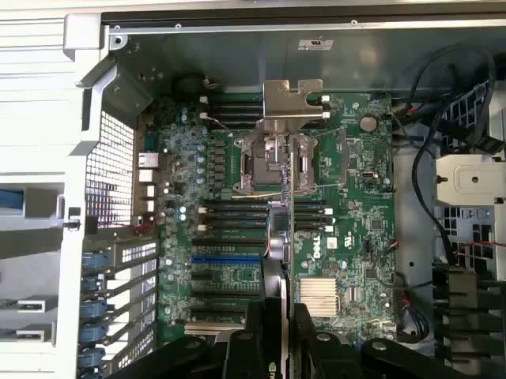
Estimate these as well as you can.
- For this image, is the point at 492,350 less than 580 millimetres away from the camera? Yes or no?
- yes
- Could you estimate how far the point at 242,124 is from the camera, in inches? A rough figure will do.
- about 15 inches
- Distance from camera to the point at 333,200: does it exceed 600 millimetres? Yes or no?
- no
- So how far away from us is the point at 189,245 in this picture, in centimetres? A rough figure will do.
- about 38 centimetres
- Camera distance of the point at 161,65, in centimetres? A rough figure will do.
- about 32 centimetres
